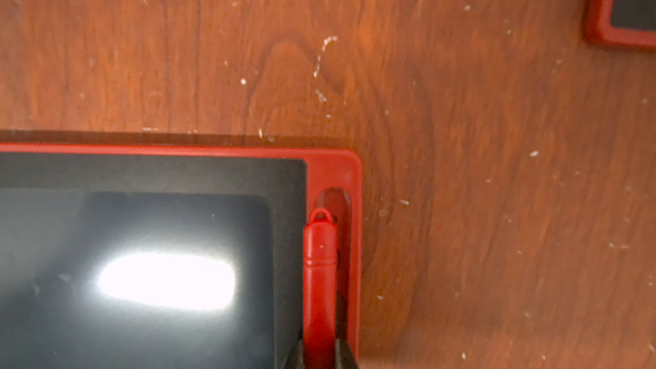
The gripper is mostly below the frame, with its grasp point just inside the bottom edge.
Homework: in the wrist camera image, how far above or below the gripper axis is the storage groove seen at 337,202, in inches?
Nudge it 1.7 inches up.
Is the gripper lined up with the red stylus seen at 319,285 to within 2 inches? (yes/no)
Yes
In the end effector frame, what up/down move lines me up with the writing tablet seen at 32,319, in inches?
0.5 inches up in the tool frame.
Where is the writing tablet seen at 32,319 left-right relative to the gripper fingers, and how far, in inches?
Around 3.5 inches left.
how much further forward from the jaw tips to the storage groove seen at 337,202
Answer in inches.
Around 0.6 inches to go.
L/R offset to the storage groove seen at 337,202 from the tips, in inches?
Should be 0.1 inches right.
